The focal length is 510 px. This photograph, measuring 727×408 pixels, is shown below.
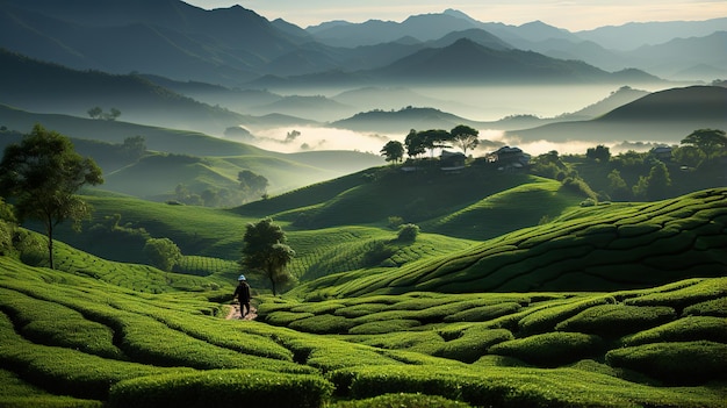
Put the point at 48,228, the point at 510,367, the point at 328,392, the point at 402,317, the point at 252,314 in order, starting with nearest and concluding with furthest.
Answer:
the point at 328,392 → the point at 510,367 → the point at 402,317 → the point at 252,314 → the point at 48,228

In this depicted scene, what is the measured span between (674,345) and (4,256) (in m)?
80.2

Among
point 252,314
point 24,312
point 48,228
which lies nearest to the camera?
point 24,312

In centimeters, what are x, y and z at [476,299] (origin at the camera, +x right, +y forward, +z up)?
(1181, 5344, -993)

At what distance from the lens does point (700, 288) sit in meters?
38.2

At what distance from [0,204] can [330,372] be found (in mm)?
69237

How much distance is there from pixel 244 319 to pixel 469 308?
25.7m

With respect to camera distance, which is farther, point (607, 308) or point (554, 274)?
point (554, 274)

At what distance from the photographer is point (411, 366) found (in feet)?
96.5

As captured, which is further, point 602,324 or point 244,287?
point 244,287

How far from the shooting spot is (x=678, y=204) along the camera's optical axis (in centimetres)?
6775

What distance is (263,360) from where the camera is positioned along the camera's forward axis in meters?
32.1

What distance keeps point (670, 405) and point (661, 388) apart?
3556mm

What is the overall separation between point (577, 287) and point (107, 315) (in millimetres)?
45759

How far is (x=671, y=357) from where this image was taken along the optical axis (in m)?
28.9

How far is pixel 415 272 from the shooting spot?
77062 mm

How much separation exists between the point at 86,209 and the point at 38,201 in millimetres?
7296

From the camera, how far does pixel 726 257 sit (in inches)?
2067

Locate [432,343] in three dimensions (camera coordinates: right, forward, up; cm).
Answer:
(541, 4012, -1091)

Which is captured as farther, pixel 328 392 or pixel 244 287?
pixel 244 287

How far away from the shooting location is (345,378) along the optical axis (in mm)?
28359

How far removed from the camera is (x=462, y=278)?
66.2 m

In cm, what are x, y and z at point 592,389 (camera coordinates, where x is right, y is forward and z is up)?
(1098, 2453, -890)
